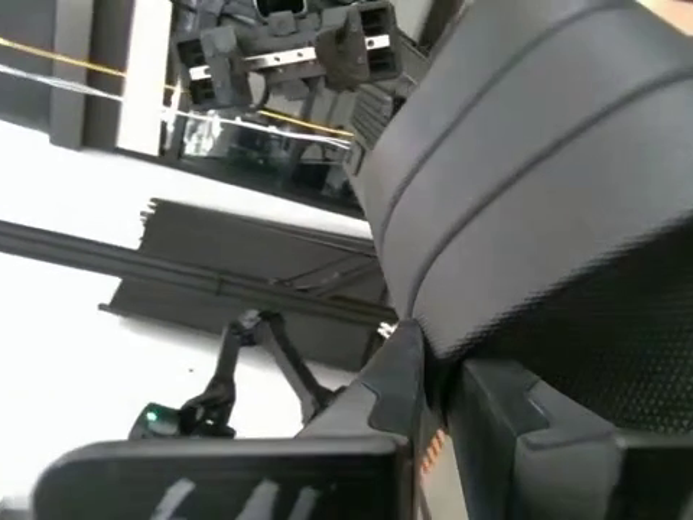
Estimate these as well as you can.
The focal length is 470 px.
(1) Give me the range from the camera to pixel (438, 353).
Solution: 9.3 centimetres
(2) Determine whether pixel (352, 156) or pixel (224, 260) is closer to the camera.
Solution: Pixel (352, 156)
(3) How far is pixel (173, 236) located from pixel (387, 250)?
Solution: 352.5 centimetres
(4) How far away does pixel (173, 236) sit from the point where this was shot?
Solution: 342.8 centimetres
